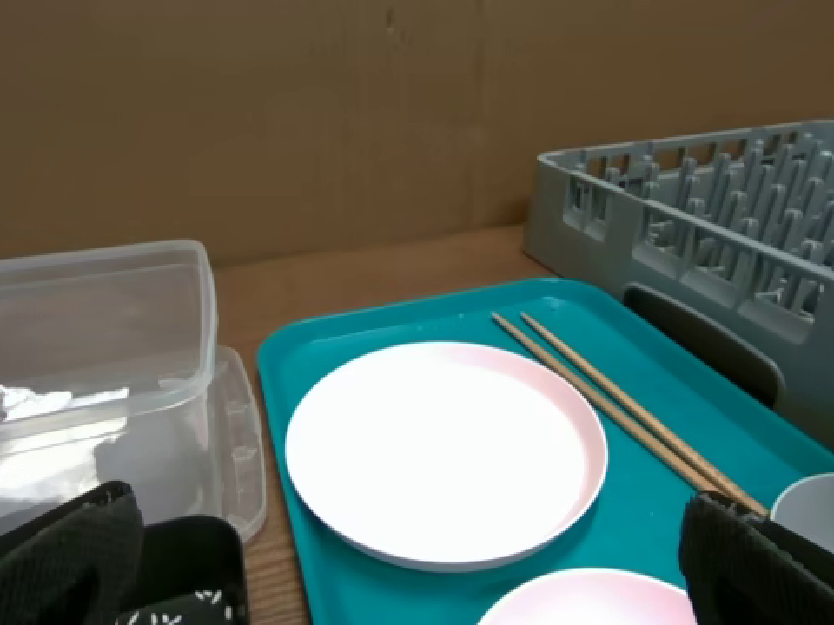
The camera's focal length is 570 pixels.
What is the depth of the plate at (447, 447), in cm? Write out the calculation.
True size ≈ 18.1 cm
Edges: (285, 457), (607, 457)
Apparent size = 607 − 285 = 322 px
Distance from the camera = focal length × true size / apparent size = 570 × 18.1 / 322 = 32.0 cm
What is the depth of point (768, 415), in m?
0.357
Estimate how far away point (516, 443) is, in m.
0.348
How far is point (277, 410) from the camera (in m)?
0.375
